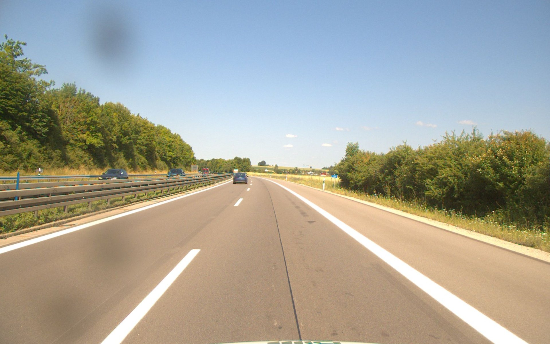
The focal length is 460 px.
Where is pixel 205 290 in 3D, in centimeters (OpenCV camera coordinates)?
(-96, 150, 598)

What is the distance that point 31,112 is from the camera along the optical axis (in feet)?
161

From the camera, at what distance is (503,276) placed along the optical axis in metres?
6.90

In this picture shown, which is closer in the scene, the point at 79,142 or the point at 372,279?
the point at 372,279

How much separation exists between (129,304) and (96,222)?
894 cm

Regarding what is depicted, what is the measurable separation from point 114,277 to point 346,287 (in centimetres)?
330

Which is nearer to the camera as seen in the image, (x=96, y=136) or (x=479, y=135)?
(x=479, y=135)

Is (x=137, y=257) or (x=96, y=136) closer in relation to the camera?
(x=137, y=257)

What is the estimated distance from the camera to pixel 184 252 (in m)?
8.71

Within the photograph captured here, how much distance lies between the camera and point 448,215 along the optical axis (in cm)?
1675

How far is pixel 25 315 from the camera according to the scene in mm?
4896

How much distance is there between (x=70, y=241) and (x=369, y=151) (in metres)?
33.3

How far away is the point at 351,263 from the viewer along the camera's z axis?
7.92 meters

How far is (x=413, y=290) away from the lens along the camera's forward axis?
238 inches

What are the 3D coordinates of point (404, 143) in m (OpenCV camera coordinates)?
(8.38, -1.63, 31.03)

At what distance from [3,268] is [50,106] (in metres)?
50.4

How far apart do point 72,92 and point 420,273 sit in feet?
223

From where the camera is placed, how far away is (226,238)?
10.8 metres

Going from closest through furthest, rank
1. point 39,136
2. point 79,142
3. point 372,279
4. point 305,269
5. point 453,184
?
point 372,279 < point 305,269 < point 453,184 < point 39,136 < point 79,142

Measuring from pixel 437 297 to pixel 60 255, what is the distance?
655 centimetres

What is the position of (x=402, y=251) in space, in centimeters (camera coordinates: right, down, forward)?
(242, 155, 915)

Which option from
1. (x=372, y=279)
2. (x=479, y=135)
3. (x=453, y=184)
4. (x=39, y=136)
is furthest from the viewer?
(x=39, y=136)

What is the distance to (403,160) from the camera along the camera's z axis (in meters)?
29.5
